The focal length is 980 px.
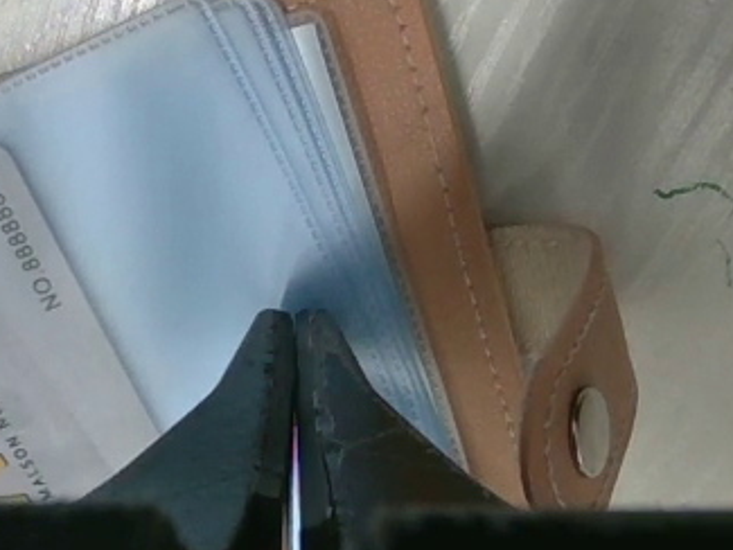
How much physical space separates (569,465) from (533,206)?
39 mm

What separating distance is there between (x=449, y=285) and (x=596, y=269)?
0.021 metres

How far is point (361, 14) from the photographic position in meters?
0.131

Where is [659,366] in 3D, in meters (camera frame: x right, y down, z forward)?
(0.043, 0.013, 0.149)

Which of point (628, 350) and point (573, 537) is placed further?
point (628, 350)

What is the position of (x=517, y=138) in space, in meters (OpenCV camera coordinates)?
(0.021, -0.019, 0.138)

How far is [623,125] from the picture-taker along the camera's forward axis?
134mm

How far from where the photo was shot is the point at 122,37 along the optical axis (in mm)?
137

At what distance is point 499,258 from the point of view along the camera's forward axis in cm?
14.2

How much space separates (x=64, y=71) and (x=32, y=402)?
2.04 inches

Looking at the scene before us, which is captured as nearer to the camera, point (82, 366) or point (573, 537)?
point (573, 537)

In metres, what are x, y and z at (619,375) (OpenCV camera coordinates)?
(0.037, 0.015, 0.148)

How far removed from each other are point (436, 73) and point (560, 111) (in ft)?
0.059

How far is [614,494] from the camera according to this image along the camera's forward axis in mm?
159

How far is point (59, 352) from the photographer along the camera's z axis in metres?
0.149

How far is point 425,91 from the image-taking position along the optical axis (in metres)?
0.133

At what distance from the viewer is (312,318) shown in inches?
5.40

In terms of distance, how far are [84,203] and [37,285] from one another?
0.015 metres

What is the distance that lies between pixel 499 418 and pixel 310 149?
50 mm

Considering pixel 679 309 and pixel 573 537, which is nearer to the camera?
pixel 573 537

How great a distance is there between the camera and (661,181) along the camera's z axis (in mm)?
137
